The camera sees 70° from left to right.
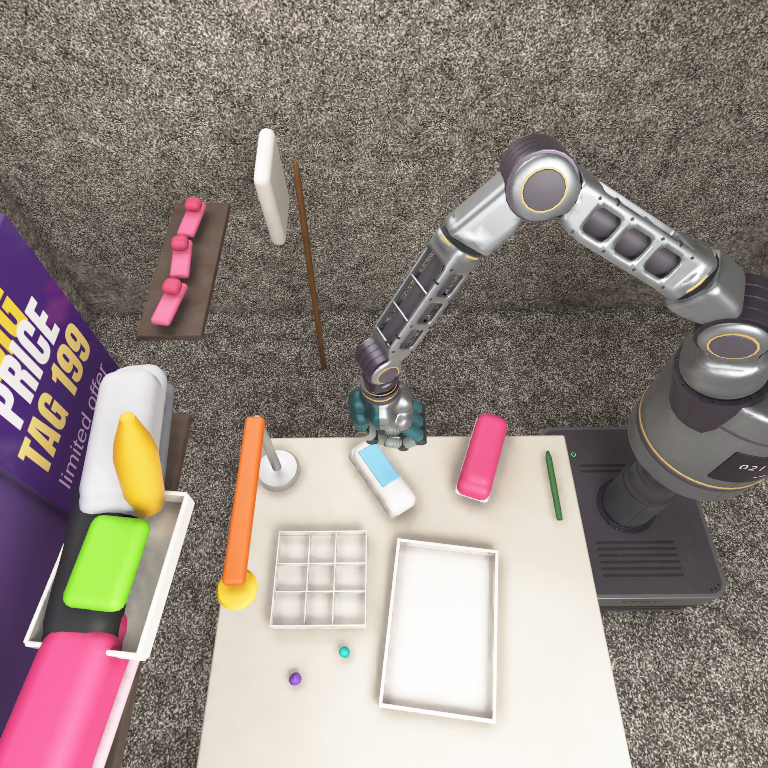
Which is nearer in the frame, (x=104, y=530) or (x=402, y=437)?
(x=104, y=530)

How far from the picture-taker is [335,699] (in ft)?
4.135

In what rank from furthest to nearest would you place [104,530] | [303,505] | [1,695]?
[303,505] → [1,695] → [104,530]

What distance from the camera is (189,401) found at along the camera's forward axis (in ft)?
8.303

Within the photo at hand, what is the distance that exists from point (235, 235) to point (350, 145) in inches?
26.70

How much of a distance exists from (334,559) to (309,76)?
1.525 m

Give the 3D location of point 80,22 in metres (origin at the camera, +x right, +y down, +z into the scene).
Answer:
(-0.924, -1.100, 1.669)

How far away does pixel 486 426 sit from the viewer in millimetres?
1524

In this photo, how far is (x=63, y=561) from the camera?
0.904 m

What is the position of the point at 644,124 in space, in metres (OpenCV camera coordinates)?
(0.932, -0.928, 1.961)

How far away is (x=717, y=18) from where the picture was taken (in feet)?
5.480

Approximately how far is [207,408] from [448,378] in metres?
1.123

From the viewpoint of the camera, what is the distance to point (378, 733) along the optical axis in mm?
1224

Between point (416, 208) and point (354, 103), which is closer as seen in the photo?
point (354, 103)

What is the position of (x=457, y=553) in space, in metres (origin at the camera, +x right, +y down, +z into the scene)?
(0.192, 0.442, 1.430)

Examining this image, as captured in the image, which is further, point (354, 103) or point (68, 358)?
point (354, 103)

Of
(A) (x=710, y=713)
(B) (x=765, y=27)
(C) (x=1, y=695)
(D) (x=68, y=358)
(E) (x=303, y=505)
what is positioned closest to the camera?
(C) (x=1, y=695)

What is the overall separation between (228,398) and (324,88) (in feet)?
4.493

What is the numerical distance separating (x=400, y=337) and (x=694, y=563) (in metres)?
1.483

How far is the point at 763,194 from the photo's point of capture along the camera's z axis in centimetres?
222.1

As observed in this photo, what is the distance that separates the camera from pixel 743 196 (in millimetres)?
2229

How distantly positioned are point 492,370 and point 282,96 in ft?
4.782

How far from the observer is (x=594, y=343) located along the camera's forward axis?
268.6 centimetres
